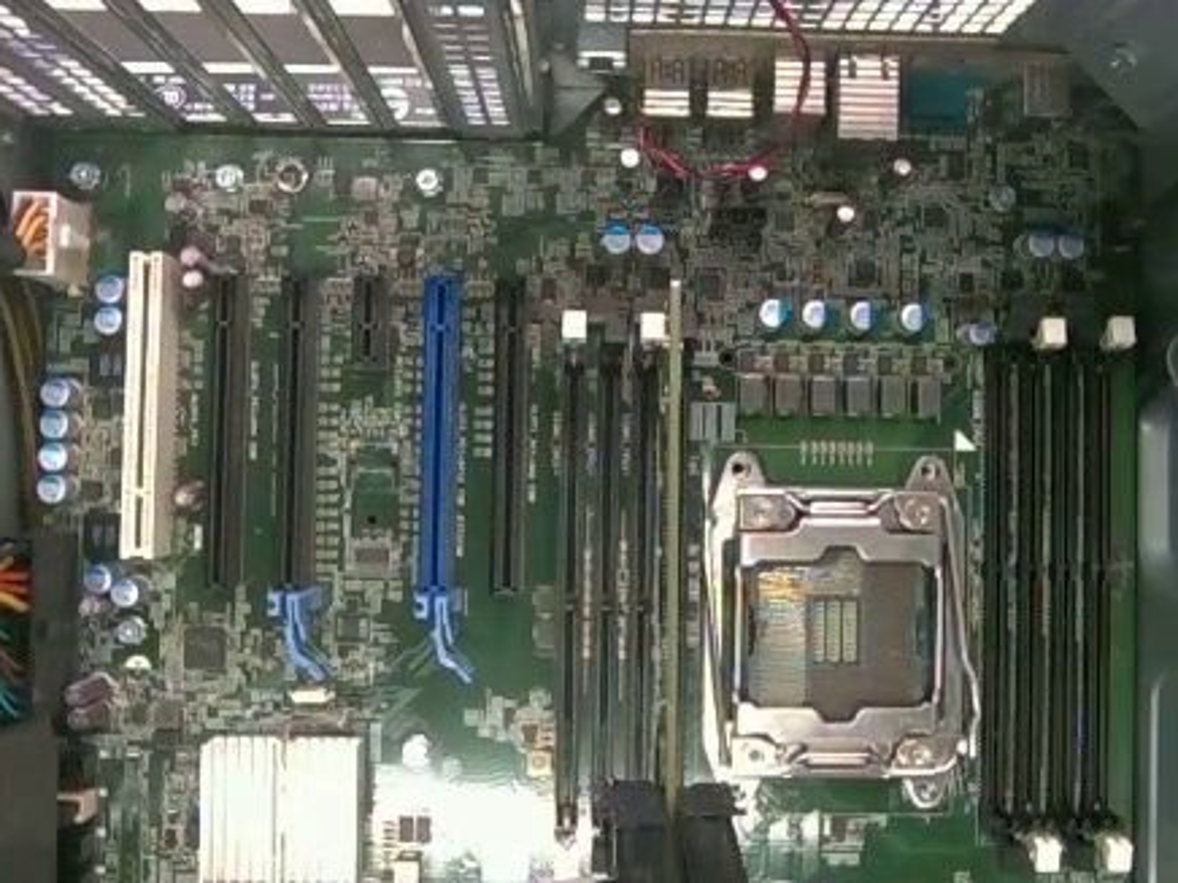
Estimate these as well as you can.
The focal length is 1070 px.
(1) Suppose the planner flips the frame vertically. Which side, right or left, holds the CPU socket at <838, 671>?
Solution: right
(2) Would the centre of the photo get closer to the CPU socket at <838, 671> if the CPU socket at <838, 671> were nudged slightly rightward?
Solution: no
